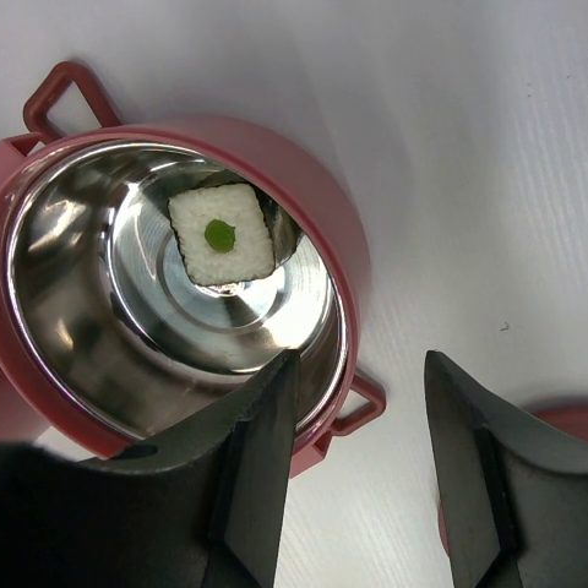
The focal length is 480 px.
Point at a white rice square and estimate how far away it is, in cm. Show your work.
Location: (232, 205)
Edges: (212, 188), (231, 281)
Size in the image = sqrt((231 - 212)^2 + (281 - 188)^2) = 95 px
Physical size ≈ 4.0 cm
Distance = focal length * physical size / size in the image = 480 * 4.0 / 95 = 20.2 cm
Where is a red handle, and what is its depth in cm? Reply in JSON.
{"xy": [69, 72], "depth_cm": 19.9}
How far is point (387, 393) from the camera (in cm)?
25.5
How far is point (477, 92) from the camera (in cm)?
19.3
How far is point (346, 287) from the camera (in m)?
0.164
